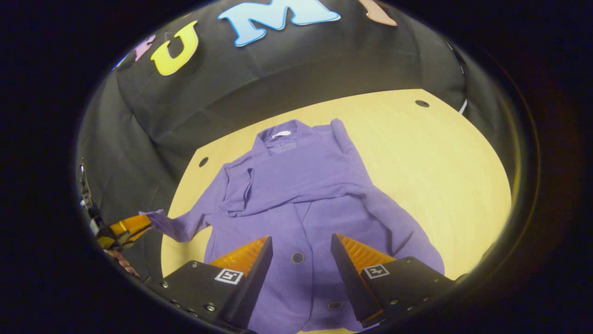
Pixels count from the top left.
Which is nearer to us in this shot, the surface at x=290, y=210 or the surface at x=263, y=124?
the surface at x=290, y=210
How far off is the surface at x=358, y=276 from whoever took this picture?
roughly 6.3 centimeters
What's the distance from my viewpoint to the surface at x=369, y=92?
roughly 43.1 centimeters
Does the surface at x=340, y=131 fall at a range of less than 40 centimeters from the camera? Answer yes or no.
yes
